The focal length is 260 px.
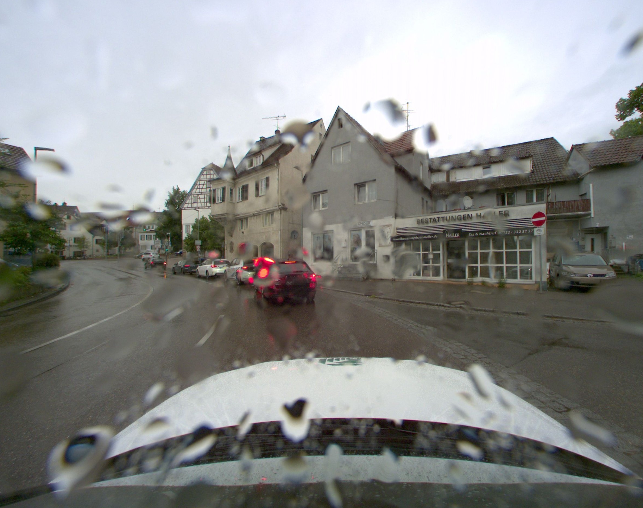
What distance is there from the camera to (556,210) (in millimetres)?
17915

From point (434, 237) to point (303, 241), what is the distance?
9.85 metres

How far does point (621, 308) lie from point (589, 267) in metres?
4.12

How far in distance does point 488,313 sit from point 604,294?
23.4ft

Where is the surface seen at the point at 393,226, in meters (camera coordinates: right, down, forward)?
(4.35, -1.62, 15.55)

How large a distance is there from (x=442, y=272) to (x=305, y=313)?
8.57 meters

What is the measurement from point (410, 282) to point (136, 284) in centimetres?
1644

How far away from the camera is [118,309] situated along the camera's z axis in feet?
29.3

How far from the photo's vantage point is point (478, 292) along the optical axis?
32.4ft

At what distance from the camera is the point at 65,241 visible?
50.3 feet

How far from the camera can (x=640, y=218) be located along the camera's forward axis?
15.6 metres

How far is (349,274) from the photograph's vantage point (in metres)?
15.9

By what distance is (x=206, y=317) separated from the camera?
7.08m

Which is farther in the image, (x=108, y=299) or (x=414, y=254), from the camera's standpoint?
(x=414, y=254)

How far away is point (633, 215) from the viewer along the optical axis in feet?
52.0

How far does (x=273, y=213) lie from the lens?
23438mm

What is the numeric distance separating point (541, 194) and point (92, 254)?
81.4m

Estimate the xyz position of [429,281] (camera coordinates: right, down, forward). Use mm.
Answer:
(5813, 1461, 13730)

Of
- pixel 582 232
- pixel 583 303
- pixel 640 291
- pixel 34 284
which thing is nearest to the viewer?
pixel 583 303

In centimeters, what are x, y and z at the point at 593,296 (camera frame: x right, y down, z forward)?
(1002, 154, 906)

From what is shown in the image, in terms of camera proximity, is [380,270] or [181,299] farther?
[380,270]

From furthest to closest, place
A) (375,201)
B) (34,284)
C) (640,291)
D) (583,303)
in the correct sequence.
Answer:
(375,201), (34,284), (640,291), (583,303)

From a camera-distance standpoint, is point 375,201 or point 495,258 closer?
point 495,258
